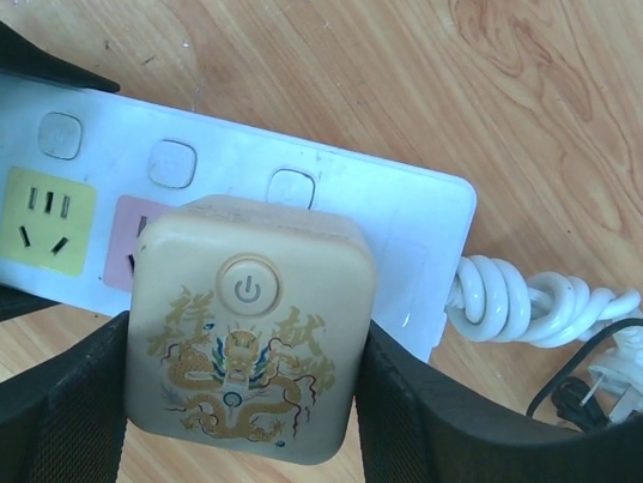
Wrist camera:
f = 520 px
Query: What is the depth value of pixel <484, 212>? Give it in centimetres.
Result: 24.1 centimetres.
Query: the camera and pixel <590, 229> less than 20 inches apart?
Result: Yes.
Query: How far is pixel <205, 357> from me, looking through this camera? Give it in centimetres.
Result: 11.6 centimetres.
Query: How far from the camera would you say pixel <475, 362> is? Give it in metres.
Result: 0.254 metres.
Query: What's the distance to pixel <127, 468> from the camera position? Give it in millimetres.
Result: 244 millimetres.
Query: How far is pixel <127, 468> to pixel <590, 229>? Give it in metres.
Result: 0.248 metres.
